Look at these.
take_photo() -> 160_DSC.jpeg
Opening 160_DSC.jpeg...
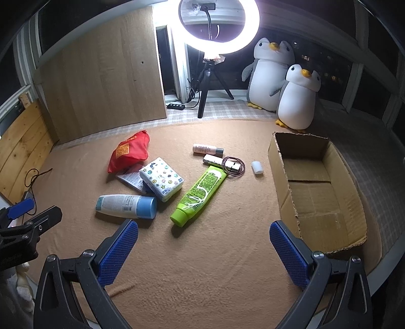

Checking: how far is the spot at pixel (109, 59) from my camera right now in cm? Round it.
33 cm

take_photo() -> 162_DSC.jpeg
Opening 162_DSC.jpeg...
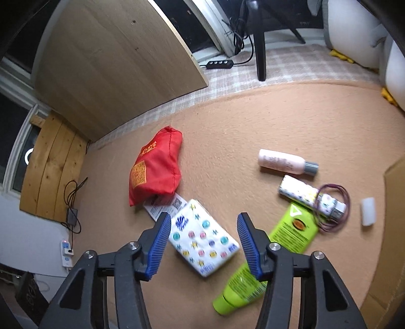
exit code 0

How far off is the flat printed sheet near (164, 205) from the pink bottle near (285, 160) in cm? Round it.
18 cm

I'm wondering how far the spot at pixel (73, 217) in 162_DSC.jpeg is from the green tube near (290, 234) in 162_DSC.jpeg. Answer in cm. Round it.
66 cm

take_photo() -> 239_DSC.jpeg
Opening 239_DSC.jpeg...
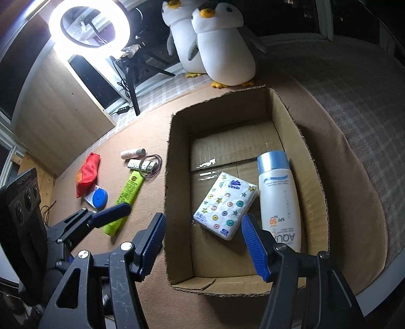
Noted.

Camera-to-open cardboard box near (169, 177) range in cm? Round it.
20 cm

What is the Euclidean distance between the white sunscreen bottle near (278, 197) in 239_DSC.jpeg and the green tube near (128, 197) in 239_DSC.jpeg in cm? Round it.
26 cm

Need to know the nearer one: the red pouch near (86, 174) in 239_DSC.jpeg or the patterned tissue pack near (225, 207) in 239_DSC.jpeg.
the patterned tissue pack

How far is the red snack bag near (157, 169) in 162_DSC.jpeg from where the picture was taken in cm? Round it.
21 cm

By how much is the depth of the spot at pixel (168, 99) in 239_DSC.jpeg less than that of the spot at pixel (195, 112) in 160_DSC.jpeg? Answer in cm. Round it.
11 cm

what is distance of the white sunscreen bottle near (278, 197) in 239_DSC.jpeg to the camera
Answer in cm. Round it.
16 cm

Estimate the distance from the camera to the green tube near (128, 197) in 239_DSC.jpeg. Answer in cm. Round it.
28 cm

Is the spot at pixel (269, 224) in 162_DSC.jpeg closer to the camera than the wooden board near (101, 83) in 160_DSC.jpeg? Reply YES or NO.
YES

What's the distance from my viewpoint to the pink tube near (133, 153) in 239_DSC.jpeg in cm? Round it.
33 cm

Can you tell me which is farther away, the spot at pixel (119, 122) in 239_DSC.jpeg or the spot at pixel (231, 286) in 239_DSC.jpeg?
the spot at pixel (119, 122) in 239_DSC.jpeg

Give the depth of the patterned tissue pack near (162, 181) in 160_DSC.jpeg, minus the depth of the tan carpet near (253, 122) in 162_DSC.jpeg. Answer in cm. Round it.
7 cm

